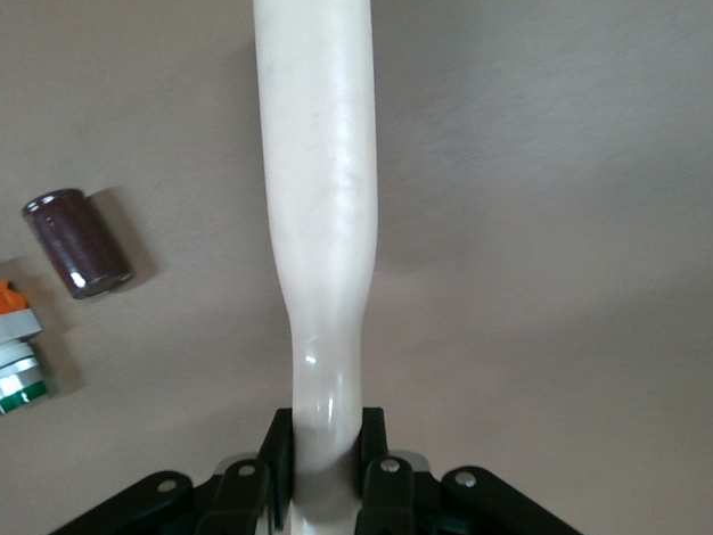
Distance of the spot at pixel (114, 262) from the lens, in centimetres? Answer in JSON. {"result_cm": 22.0}
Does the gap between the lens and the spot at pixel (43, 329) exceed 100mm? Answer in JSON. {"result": true}
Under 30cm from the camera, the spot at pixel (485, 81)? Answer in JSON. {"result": true}
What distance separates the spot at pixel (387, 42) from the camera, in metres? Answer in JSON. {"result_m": 0.209}
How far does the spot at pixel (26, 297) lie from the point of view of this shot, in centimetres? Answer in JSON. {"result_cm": 24.0}
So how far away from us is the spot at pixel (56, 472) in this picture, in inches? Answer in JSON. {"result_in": 9.9}
